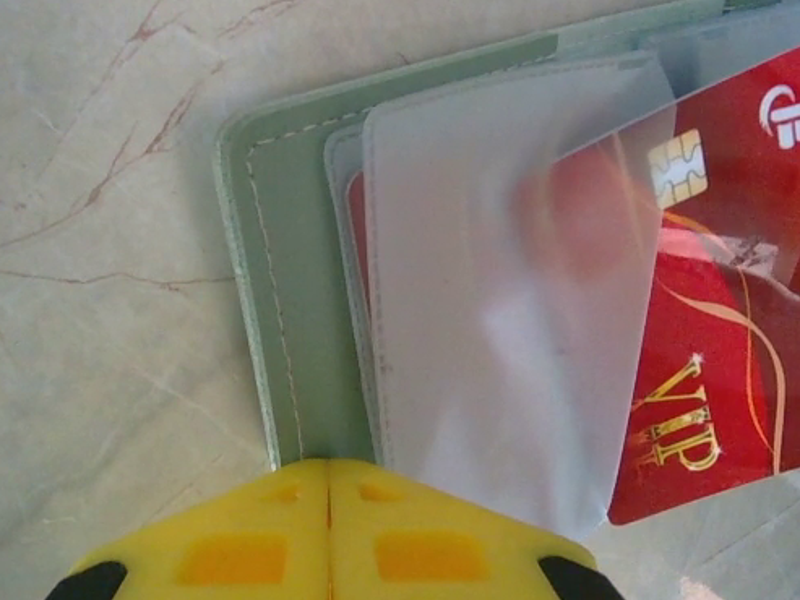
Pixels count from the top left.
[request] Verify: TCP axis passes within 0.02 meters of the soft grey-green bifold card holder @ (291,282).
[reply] no
